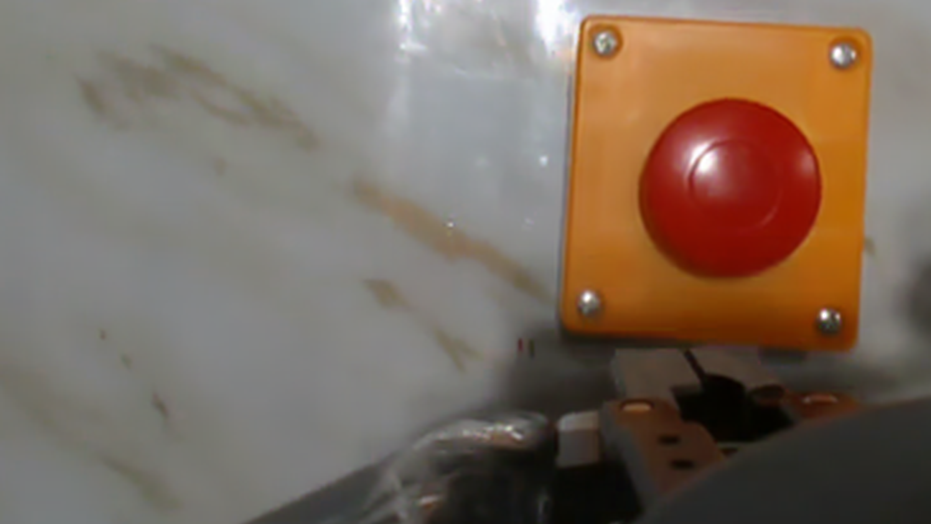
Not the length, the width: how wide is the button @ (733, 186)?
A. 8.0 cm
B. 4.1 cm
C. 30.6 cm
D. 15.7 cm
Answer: B
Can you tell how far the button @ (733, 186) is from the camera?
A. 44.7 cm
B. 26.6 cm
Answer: B
